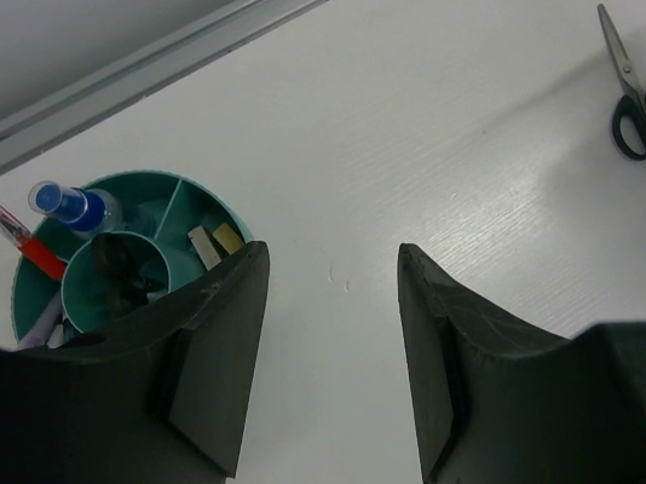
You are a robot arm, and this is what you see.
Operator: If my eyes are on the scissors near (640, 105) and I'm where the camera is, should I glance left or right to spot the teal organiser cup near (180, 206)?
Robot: left
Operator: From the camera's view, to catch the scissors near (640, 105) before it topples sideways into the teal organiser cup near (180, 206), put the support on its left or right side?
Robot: left
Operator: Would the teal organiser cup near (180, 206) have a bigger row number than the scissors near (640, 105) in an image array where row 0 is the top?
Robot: yes
